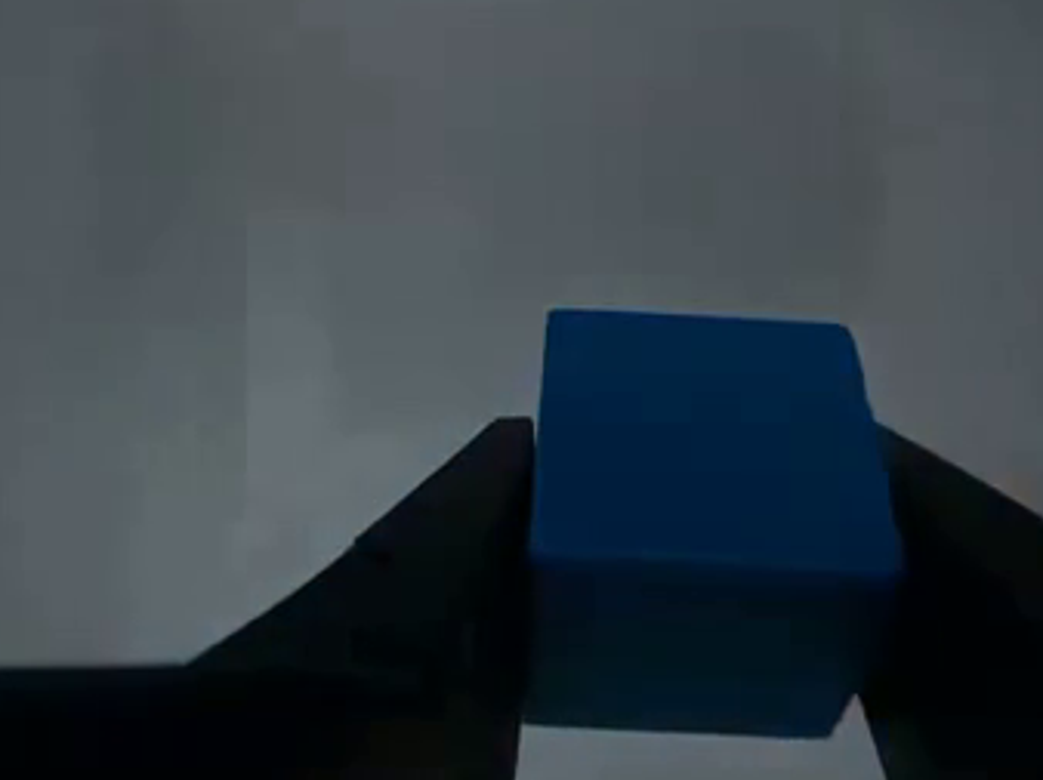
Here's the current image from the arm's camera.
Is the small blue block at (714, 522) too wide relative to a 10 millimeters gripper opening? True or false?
True.
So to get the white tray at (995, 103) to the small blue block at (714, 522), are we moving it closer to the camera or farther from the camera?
Closer.
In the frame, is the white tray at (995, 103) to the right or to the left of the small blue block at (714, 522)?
Right.
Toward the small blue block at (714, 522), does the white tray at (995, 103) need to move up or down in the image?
Down.
